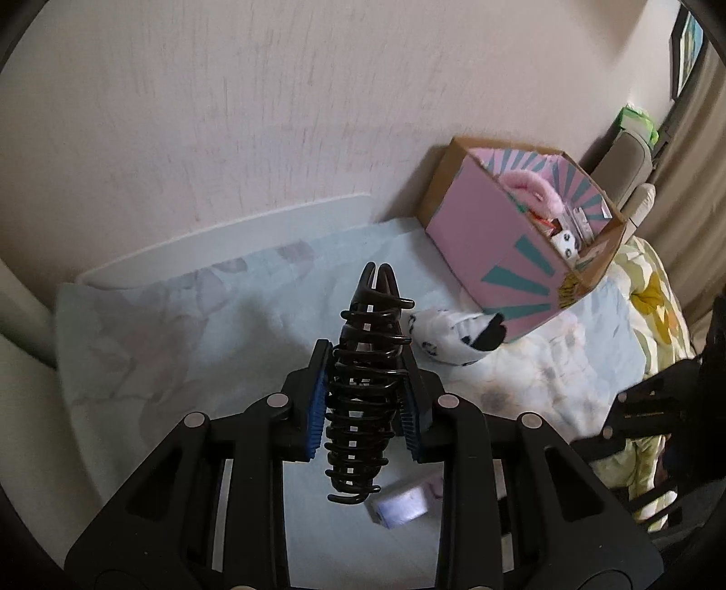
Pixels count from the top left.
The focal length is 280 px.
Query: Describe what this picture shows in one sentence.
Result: A black gripper holds a dark claw-style hair clip above a pale patterned cloth, with an open box and a few small items lying nearby.
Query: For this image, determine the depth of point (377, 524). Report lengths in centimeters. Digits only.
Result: 15.3
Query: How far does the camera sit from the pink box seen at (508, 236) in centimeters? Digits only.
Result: 20.4
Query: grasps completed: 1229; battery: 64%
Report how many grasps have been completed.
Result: 1229 grasps
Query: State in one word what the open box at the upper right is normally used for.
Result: storage
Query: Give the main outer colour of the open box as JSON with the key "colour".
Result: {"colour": "pink"}
